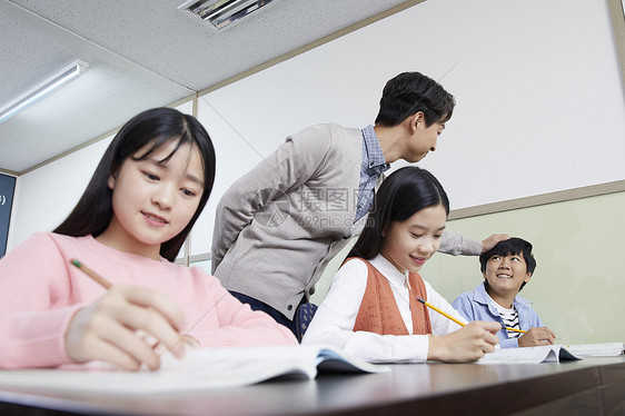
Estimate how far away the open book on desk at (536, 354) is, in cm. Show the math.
Edges: (477, 362), (580, 358)
Physical size ≈ 13.3 cm
Size in pixels = sqrt((580 - 477)^2 + (362 - 358)^2) = 103 px
Focal length ≈ 490 px
Depth = focal length * physical size / size in pixels = 490 * 13.3 / 103 = 63.3 cm
